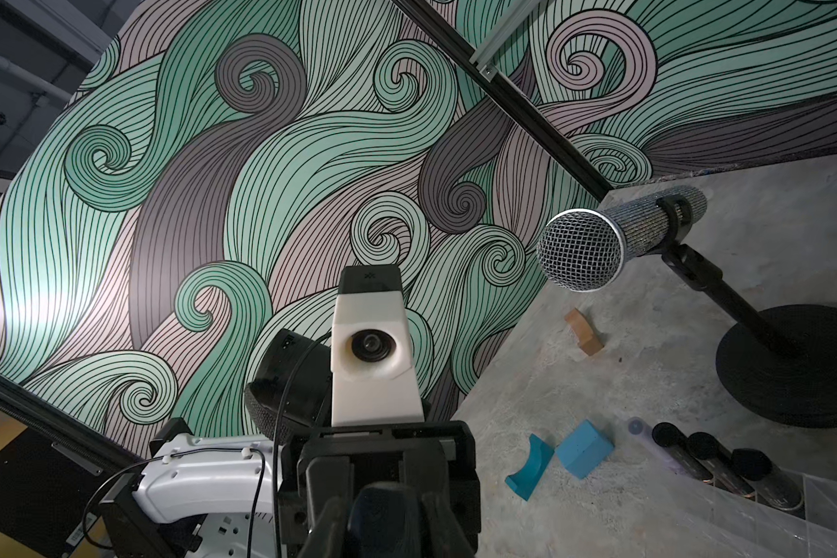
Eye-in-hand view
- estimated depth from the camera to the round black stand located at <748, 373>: 30.6 centimetres
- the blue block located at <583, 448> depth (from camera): 38.0 centimetres
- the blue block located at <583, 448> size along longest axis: 5.5 centimetres
